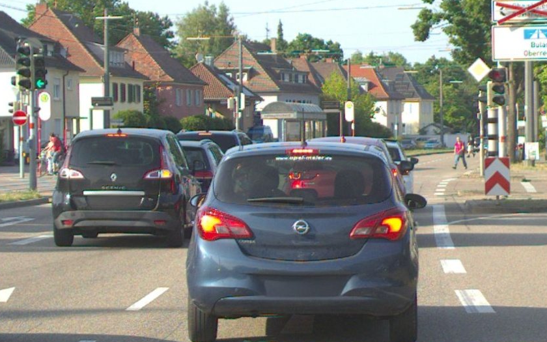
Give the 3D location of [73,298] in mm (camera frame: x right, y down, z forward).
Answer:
(-1869, 1185, 20962)

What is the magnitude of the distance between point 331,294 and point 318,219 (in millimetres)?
530

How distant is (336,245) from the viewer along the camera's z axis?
15.7m

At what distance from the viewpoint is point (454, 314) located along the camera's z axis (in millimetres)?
19403

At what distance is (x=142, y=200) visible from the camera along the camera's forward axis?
30232 millimetres

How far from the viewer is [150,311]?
19.4 meters

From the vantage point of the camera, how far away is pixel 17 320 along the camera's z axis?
18473mm

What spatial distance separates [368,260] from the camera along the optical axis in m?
15.6

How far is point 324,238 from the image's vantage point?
614 inches

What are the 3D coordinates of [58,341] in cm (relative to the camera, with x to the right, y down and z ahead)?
(-160, 126, 1667)

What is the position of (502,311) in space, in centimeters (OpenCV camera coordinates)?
(203, 124, 1975)

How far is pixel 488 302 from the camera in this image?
20.8 meters

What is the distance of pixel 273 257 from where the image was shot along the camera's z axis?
15.7 m
